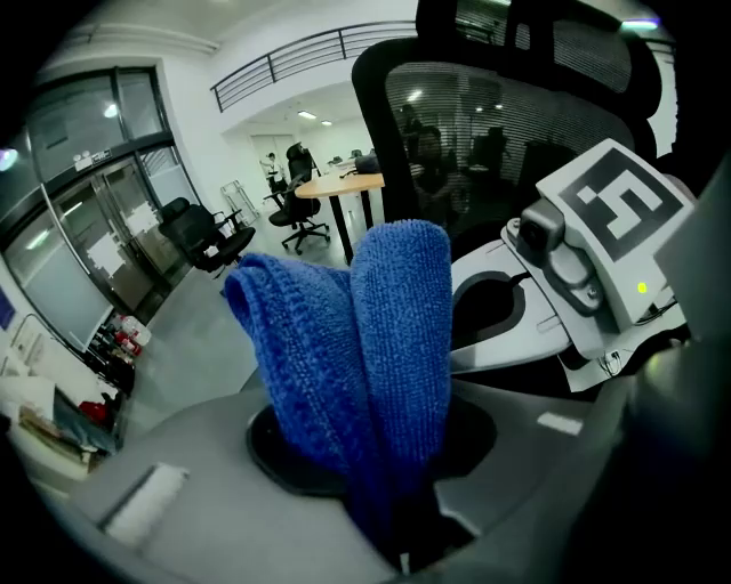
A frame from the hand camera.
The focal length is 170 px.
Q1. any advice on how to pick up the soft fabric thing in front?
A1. grab it by a fold and pinch firmly, since it's soft and won't be damaged by a squeeze.

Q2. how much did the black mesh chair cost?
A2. can't tell from the photo

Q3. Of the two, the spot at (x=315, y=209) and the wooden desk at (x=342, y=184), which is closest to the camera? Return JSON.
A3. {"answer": "wooden desk at (x=342, y=184)"}

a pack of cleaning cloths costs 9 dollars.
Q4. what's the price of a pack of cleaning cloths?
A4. 9 dollars

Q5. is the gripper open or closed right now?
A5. i can't tell for sure, because the gripper's fingers aren't clearly visible.

